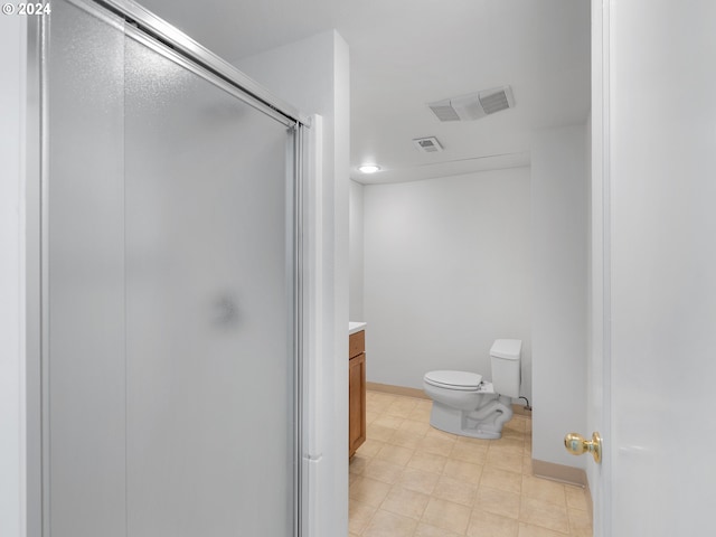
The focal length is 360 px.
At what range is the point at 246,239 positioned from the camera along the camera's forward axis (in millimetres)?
1153

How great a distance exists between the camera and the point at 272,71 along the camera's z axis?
1.63m

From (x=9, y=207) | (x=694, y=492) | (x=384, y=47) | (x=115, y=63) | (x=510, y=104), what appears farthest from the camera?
(x=510, y=104)

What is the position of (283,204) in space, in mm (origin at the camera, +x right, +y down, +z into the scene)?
(-272, -235, 1334)

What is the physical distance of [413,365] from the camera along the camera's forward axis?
4.04 meters

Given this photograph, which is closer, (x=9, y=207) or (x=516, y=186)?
(x=9, y=207)

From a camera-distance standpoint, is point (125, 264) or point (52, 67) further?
point (125, 264)

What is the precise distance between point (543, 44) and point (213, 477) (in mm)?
2088

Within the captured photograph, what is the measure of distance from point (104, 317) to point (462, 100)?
209 centimetres

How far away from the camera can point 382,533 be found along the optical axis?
1927 millimetres

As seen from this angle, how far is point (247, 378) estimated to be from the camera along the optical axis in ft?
3.80

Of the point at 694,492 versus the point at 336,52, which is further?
the point at 336,52

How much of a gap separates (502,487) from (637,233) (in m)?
2.34

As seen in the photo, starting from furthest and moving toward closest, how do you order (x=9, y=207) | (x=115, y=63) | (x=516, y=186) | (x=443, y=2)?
(x=516, y=186)
(x=443, y=2)
(x=115, y=63)
(x=9, y=207)

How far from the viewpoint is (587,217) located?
7.50 feet

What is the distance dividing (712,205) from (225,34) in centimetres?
175

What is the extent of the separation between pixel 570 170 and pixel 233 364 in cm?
240

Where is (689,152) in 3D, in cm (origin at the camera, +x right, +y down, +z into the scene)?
(38, -13, 42)

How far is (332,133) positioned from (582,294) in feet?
6.35

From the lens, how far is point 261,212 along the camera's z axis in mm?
1221

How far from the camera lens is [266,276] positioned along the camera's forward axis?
49.3 inches

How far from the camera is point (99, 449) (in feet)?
2.43

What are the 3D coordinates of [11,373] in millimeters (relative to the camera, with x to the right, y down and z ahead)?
(-572, 173, 602)
